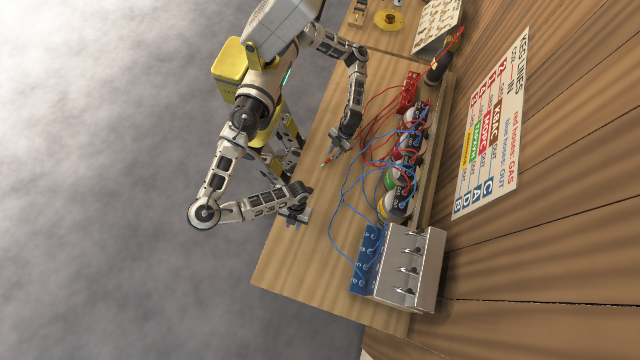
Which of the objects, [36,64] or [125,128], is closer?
[125,128]

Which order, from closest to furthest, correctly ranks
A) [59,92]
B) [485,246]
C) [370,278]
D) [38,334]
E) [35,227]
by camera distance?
1. [485,246]
2. [370,278]
3. [38,334]
4. [35,227]
5. [59,92]

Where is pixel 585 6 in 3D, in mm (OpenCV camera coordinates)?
(599, -392, 657)

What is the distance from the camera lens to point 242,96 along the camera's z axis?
898 mm

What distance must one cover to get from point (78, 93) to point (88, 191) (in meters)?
0.89

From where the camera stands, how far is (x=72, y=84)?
236.5cm

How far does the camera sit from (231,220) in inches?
31.64

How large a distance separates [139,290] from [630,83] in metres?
2.29

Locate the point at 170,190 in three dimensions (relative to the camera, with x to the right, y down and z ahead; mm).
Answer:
(-1063, 75, 2070)

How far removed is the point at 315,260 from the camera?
1.16 m

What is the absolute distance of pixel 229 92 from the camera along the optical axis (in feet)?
3.33

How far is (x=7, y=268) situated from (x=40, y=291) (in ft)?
0.93

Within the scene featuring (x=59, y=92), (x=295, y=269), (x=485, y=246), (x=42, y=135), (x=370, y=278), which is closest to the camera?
(x=485, y=246)

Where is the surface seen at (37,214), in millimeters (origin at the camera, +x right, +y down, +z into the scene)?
(-1915, 234, 1973)

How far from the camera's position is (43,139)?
2.18 meters

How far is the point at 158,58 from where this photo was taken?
249.4cm

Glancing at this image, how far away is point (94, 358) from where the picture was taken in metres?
1.68

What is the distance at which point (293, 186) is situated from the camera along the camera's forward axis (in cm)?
91.3

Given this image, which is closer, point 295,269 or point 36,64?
point 295,269

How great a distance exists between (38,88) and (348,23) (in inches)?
98.82

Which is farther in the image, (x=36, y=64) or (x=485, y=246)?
(x=36, y=64)

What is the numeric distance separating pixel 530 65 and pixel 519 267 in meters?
0.57

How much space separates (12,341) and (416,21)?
3088 mm
